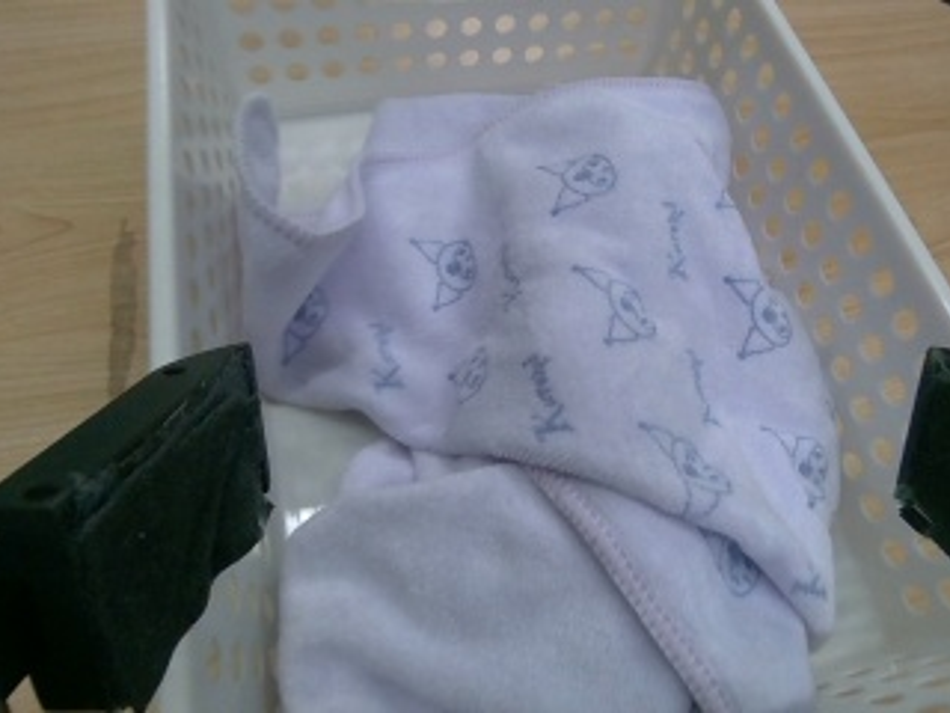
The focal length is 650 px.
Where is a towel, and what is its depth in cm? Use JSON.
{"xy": [515, 301], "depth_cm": 19.5}
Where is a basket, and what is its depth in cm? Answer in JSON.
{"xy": [939, 649], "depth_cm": 19.3}
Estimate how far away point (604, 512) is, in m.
0.16
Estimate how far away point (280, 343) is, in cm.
21.8
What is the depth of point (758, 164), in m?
0.24
